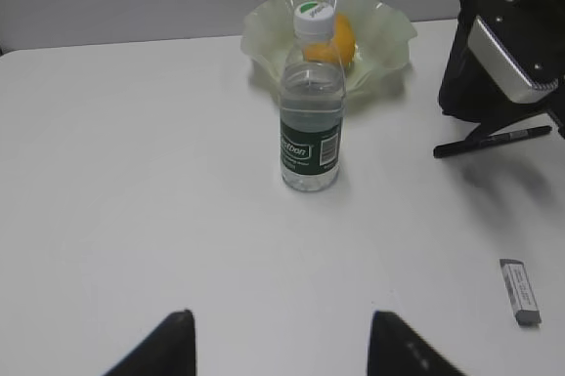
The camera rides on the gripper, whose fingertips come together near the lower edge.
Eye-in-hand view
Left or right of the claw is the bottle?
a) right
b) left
a) right
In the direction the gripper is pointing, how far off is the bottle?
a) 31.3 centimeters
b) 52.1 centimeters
a) 31.3 centimeters
